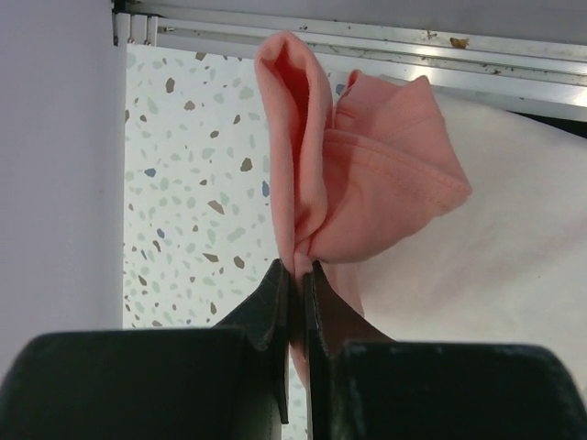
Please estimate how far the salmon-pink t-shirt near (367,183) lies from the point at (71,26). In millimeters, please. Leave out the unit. 472
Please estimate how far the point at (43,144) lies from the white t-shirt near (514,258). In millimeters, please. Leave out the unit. 525
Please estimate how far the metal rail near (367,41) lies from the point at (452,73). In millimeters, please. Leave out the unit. 93
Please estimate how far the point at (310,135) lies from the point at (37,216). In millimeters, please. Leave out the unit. 469
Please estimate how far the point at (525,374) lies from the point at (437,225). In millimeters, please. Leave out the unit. 304
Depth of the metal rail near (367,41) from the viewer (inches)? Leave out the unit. 14.7
